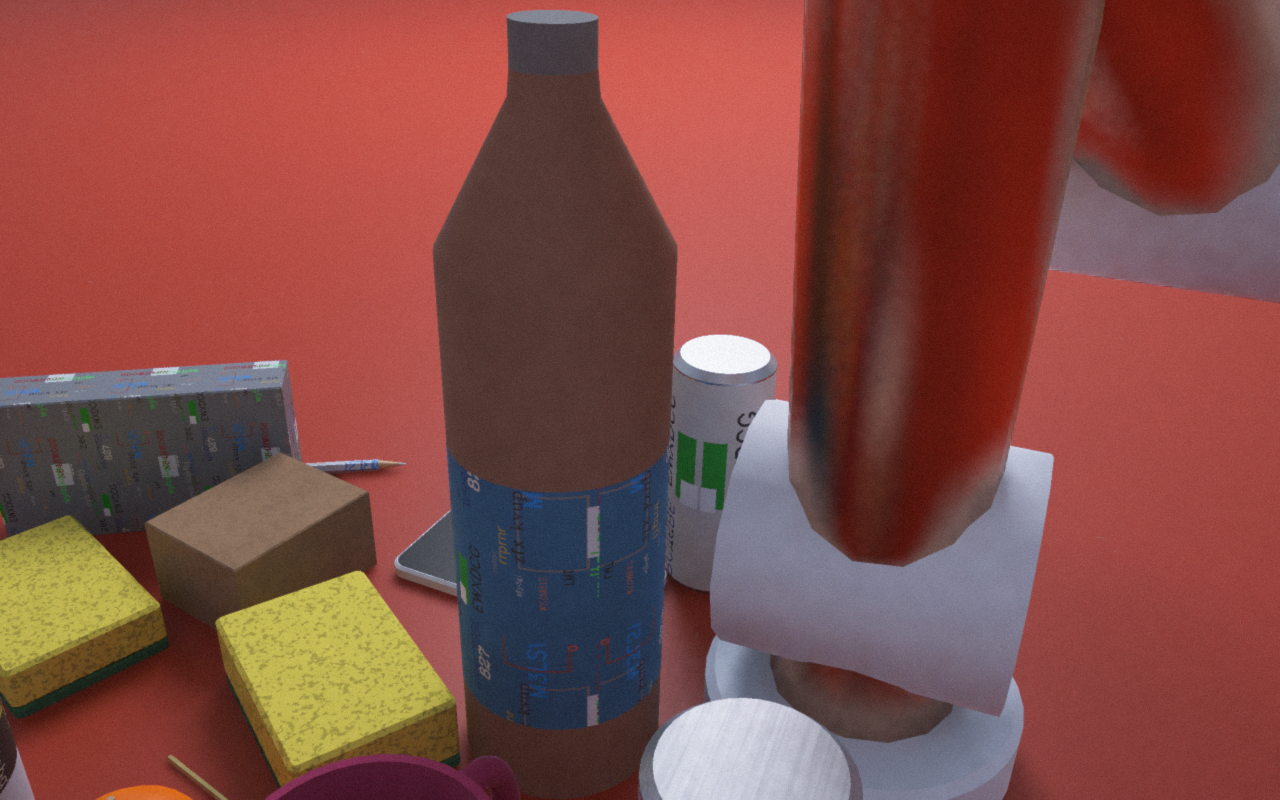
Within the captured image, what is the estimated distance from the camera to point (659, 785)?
1.013 ft

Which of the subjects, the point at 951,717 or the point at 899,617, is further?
the point at 951,717

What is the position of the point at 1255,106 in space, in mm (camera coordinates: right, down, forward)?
(198, -95, 345)

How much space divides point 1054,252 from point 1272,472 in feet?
1.287

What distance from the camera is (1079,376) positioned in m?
0.829

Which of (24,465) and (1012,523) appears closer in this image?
(1012,523)

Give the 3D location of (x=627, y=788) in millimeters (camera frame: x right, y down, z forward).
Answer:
(-5, 168, 462)

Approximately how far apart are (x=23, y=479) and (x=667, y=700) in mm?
377

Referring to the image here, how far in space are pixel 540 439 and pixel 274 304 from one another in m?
0.620

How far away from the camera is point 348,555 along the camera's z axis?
576 mm

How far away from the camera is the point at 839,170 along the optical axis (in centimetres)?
30.8

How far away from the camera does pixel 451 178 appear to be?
49.64 inches

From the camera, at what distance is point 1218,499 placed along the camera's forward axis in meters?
0.677

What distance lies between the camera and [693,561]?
0.570 m

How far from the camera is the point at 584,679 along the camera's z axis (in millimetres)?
427

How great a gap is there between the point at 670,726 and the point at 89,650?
319 millimetres

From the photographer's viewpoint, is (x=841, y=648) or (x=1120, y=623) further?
(x=1120, y=623)

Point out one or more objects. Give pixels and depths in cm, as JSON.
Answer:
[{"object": "box", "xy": [260, 538], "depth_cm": 53.4}]
